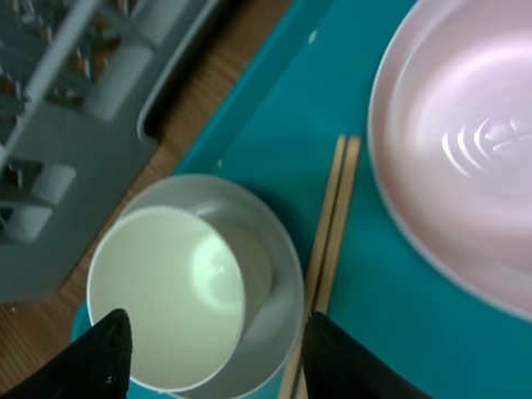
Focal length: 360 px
Q: Is advancing the gripper 90 mm enough to take its fingertips past the chopstick at (340, 183)? Answer yes or no.
A: no
Q: left or right: which way does the chopstick at (340, 183) go to reach the grey dish crate at (17, 143)?
A: left
Q: To open up space between the gripper and the white round dish at (470, 115), which way should the gripper move sideways?
A: left
Q: The chopstick at (340, 183) doesn't move. Which direction in the frame, up or down, does the white round dish at (470, 115) have to travel to reach it?
A: down
Q: In which vertical direction within the image would the gripper move away from the grey dish crate at (17, 143)?
A: down
